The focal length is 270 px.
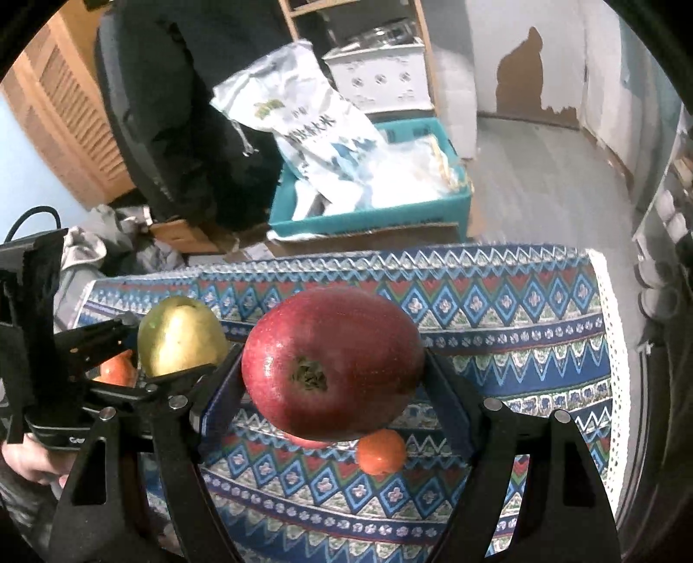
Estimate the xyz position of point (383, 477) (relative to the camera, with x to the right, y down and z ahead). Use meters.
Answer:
(0.048, 0.194, 0.209)

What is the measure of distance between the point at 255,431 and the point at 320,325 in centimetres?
25.8

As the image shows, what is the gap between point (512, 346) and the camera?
23.5 cm

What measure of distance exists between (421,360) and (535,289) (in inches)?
9.66

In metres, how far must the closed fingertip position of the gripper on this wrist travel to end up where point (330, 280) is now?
0.199

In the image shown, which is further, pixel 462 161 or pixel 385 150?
pixel 462 161

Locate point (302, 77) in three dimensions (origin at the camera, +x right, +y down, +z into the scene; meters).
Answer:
(-0.063, -0.396, 0.409)

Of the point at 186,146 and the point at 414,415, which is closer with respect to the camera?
the point at 414,415

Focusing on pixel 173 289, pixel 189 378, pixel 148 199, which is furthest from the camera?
pixel 148 199

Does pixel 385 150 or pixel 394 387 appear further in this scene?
pixel 385 150

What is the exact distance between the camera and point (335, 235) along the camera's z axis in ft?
1.505

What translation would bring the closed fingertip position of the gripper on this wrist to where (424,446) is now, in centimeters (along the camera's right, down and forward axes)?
(8.7, 12.7, 8.7)

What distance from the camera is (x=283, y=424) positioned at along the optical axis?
0.084m

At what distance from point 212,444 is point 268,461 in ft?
0.778

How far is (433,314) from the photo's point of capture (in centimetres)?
28.2

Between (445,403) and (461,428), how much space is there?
0.048 ft

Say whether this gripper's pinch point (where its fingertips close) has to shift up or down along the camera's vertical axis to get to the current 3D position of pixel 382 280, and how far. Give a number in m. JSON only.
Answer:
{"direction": "up", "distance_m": 0.036}

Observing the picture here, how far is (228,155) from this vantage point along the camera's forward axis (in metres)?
0.557

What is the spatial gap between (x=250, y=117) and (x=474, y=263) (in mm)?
419

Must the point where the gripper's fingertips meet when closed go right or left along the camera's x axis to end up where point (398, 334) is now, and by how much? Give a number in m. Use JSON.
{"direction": "right", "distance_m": 0.021}

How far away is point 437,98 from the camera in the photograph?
481 millimetres

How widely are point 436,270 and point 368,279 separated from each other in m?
0.080

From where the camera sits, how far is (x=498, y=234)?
2.365 ft

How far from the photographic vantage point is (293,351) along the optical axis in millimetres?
82

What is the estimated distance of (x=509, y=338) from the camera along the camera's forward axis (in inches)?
9.43

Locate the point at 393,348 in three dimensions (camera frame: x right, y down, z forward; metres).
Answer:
(0.020, 0.023, 0.087)

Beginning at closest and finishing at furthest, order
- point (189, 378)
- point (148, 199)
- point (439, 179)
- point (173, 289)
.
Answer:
point (189, 378) < point (439, 179) < point (173, 289) < point (148, 199)
